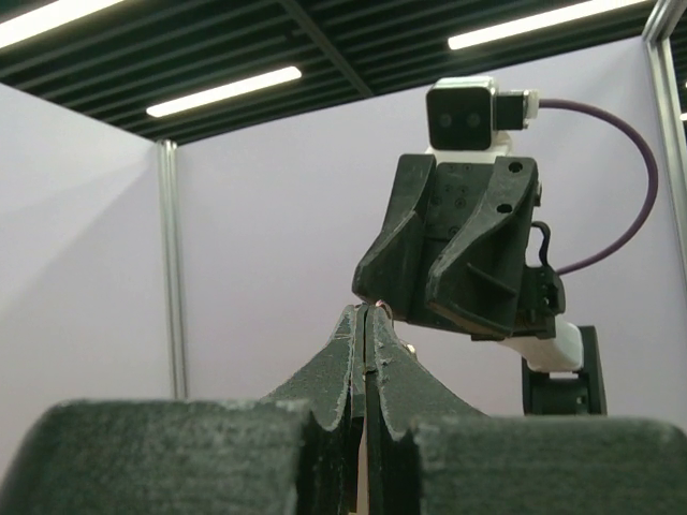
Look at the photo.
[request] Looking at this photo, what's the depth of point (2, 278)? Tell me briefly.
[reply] Roughly 76.0 centimetres.
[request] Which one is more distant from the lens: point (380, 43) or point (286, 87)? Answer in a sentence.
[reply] Point (286, 87) sits farther back.
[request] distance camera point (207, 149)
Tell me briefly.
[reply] Depth: 108.6 centimetres.
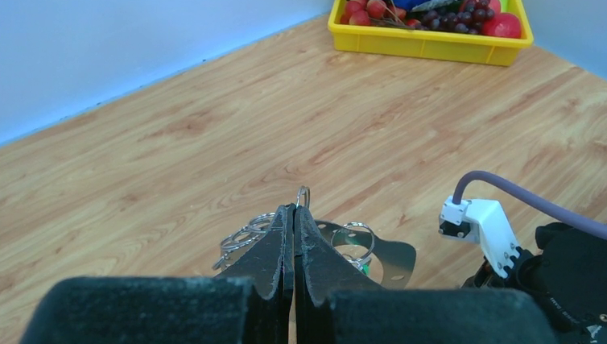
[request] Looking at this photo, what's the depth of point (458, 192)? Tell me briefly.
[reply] Roughly 32.4 centimetres.
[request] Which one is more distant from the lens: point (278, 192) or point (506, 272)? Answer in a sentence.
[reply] Point (278, 192) sits farther back.
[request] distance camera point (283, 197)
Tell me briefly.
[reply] Depth: 51.3 centimetres.
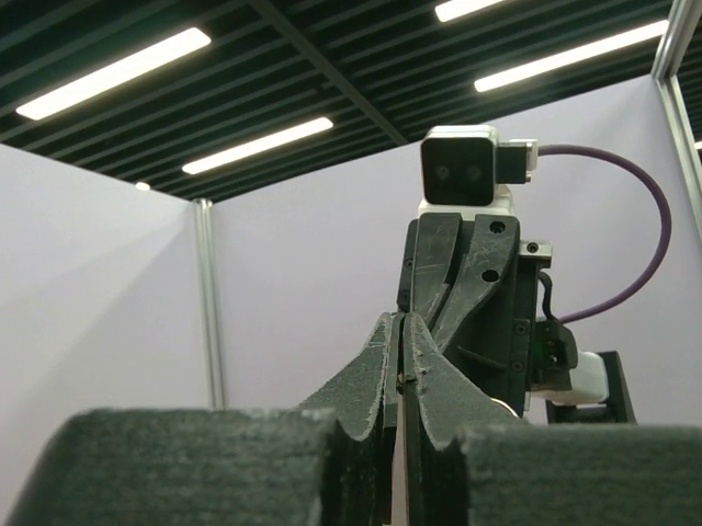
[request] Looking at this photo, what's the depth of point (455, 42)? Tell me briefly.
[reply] Roughly 275.1 centimetres.
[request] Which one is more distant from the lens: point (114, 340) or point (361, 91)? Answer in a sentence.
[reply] Point (361, 91) sits farther back.
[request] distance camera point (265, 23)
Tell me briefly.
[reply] Depth: 253.9 centimetres.
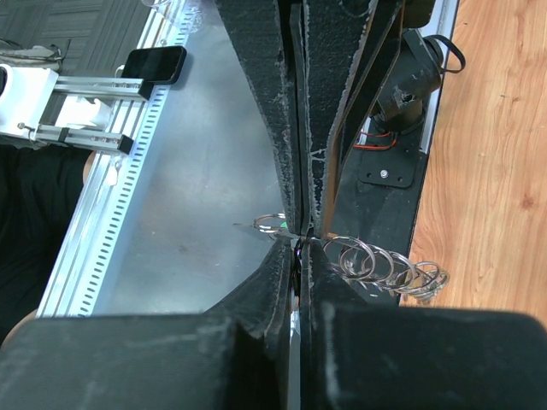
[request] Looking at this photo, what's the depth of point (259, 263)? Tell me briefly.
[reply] Roughly 51.7 centimetres.
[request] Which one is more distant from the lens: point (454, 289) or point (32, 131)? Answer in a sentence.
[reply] Point (32, 131) sits farther back.
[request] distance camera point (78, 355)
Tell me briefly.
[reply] Depth: 3.3 centimetres.
